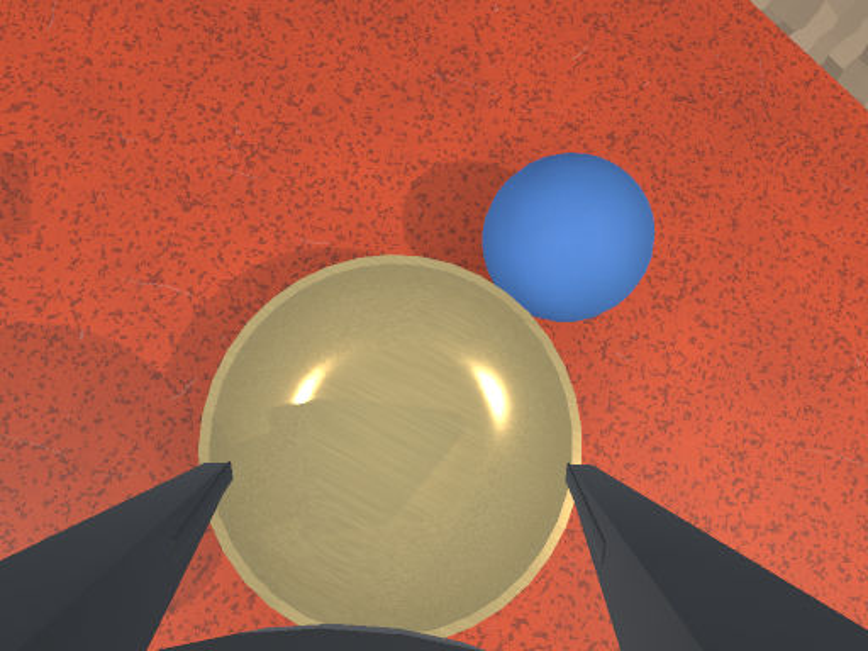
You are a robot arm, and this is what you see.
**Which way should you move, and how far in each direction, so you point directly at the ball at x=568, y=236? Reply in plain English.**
To face the ball at x=568, y=236 head-on, the hand should translate 4.9 centimeters right and 6.3 centimeters up.

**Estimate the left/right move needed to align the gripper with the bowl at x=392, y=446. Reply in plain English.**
I need to move sideways to line up with the bowl at x=392, y=446, and the move is 0.5 centimeters left.

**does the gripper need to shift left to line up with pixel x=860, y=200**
no

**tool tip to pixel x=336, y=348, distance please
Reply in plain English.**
The gap between the jaw tips and pixel x=336, y=348 is about 5.6 centimeters.

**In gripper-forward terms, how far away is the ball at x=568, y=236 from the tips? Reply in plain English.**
Counting only the direction the gripper points, the ball at x=568, y=236 is ahead of the jaw tips by 2.3 centimeters.

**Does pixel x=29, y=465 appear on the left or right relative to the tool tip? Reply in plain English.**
In this image, pixel x=29, y=465 sits on the gripper's left.

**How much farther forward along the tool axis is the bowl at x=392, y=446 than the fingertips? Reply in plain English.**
Moving straight along its axis, the tool tip reaches the level of the bowl at x=392, y=446 after 3.5 centimeters.

